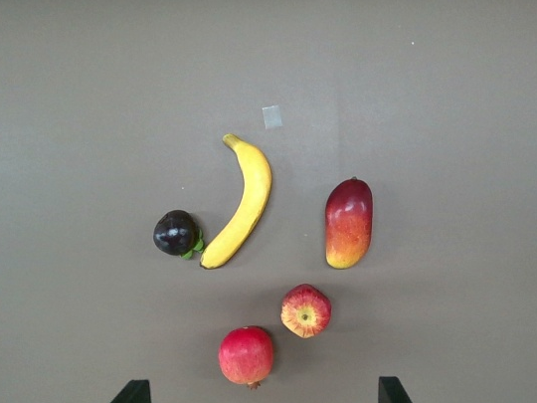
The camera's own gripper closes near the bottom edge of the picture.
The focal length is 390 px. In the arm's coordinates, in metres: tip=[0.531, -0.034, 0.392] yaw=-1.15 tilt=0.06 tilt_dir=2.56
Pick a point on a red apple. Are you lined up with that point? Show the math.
Red apple: at (306, 308)
Spot straight below the gripper: (299, 249)
Error right in the picture: about 0.010 m
Error up in the picture: about -0.071 m
Picture right, in the arm's axes = (cos(yaw), sin(yaw)) = (cos(-1.15), sin(-1.15)) = (0.408, -0.913)
Picture up, in the arm's axes = (-sin(yaw), cos(yaw)) = (0.913, 0.408)
Move = error right * picture right + error up * picture up = 0.010 * (0.408, -0.913) + (-0.071) * (0.913, 0.408) = (-0.061, -0.038) m
Goal = tip + move = (0.531, -0.034) + (-0.061, -0.038) = (0.470, -0.072) m
Distance to move = sqrt((-0.061)^2 + (-0.038)^2) = 0.072 m
Lined up (within 0.02 m)? 0.072 >= 0.02, so no
